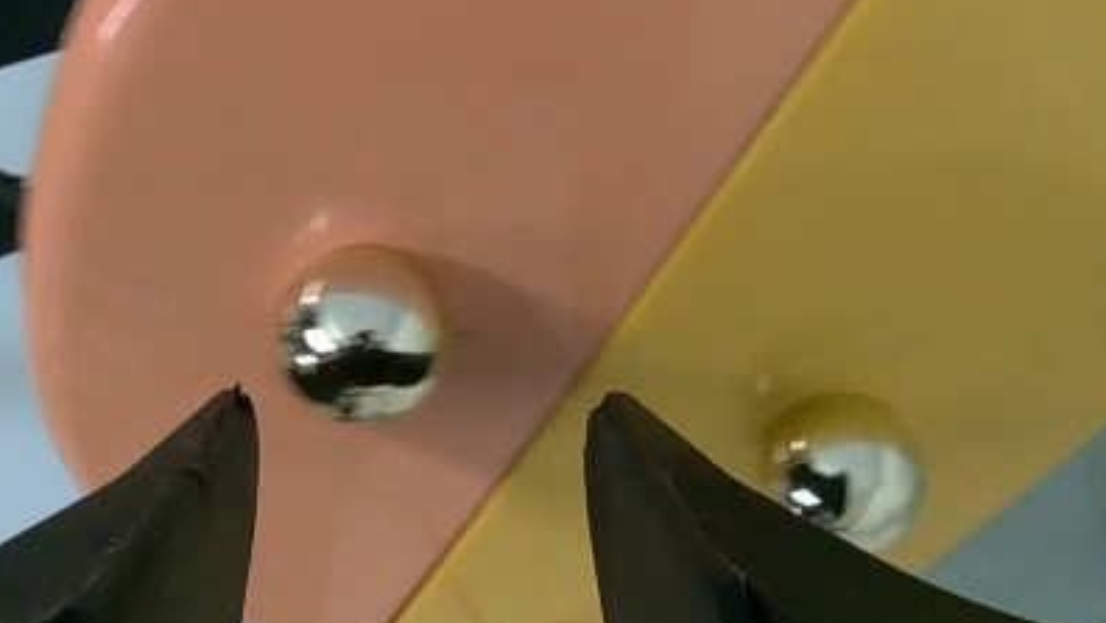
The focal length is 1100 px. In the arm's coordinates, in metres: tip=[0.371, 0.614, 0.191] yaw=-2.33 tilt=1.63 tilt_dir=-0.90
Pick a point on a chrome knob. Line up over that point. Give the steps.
Chrome knob: pixel (361, 333)
Where the gripper would land: (931, 548)
Error right in the image ~ 0.013 m, after correcting for the viewing angle (in raw pixels, the point is left of the landing spot)
Error up in the image ~ -0.002 m
Image right, in the arm's axes = (cos(yaw), sin(yaw)) = (cos(-2.33), sin(-2.33)) = (-0.688, -0.725)
Image up, in the arm's axes = (-sin(yaw), cos(yaw)) = (0.725, -0.688)
Move = error right * image right + error up * image up = 0.013 * (-0.688, -0.725) + (-0.002) * (0.725, -0.688) = (-0.010, -0.008) m
Target = tip + move = (0.371, 0.614) + (-0.010, -0.008) = (0.361, 0.606) m
Distance to move = sqrt((-0.010)**2 + (-0.008)**2) = 0.013 m
Lined up before the move (within 0.02 m)? 0.013 < 0.02, so yes
